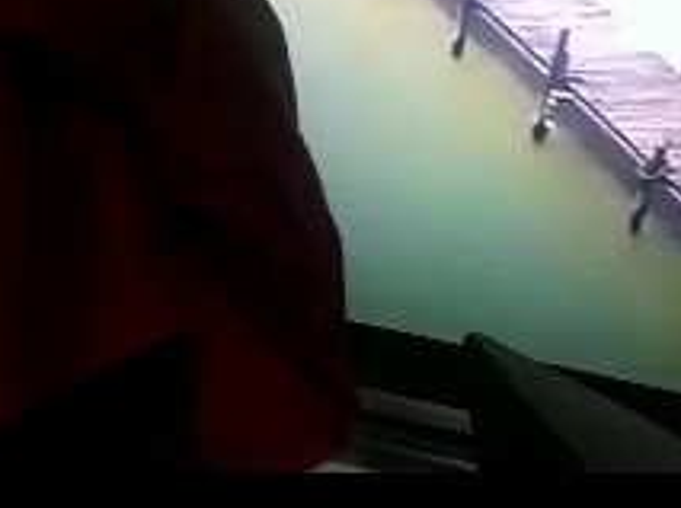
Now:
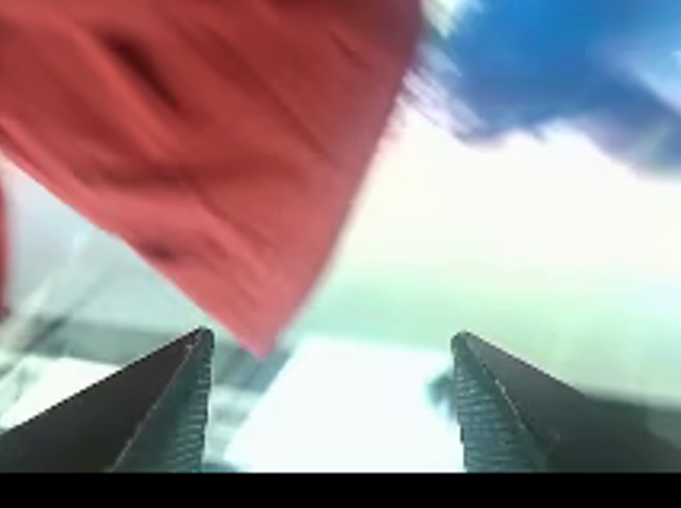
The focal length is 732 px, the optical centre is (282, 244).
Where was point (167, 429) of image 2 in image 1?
on the gripper
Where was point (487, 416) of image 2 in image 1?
on the gripper
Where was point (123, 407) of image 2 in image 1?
on the gripper
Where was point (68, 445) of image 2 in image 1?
on the gripper
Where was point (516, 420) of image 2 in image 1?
on the gripper
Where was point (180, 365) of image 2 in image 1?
on the gripper
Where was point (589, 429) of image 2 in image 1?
on the gripper
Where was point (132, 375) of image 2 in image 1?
on the gripper
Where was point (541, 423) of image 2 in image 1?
on the gripper
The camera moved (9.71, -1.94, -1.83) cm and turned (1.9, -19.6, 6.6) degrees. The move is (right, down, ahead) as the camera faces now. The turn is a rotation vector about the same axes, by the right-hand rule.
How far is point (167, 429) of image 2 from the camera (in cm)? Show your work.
Same point in image 1: it moves with the camera, so can't triangulate
Depth ≈ 13.9 cm
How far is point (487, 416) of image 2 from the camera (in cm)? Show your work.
Same point in image 1: it moves with the camera, so can't triangulate
Depth ≈ 15.2 cm
